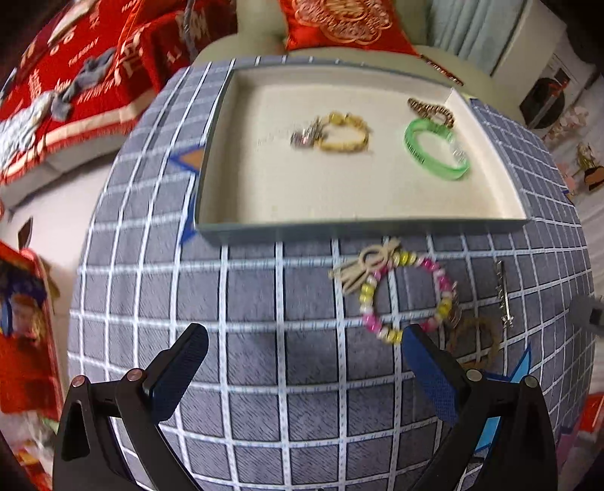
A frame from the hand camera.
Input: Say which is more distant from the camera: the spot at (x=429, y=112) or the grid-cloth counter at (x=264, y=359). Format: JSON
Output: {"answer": "spot at (x=429, y=112)"}
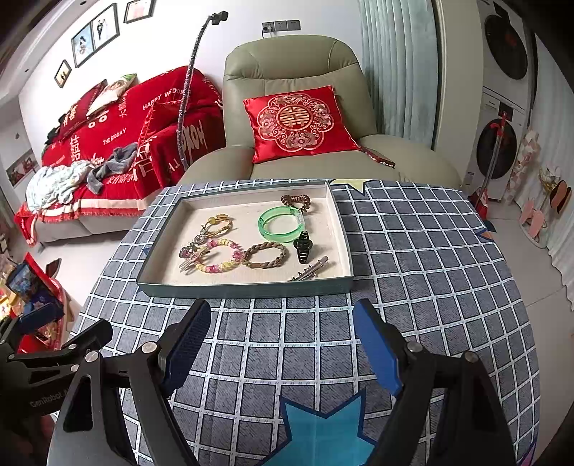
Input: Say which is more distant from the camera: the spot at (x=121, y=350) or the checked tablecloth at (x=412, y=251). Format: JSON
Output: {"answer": "checked tablecloth at (x=412, y=251)"}
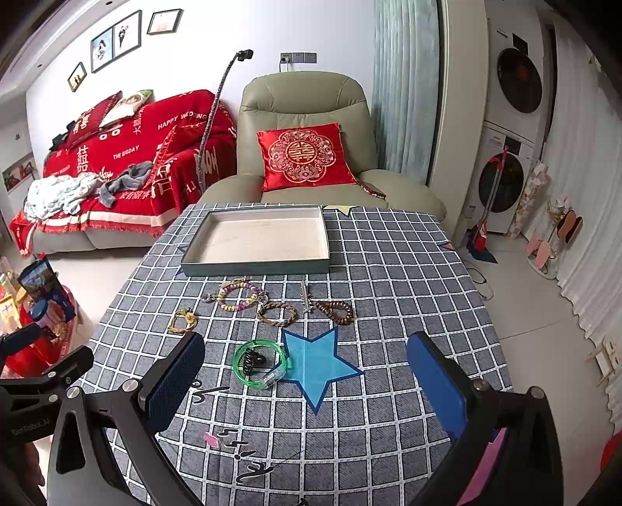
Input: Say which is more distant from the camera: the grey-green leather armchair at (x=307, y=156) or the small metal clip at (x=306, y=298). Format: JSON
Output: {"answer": "grey-green leather armchair"}
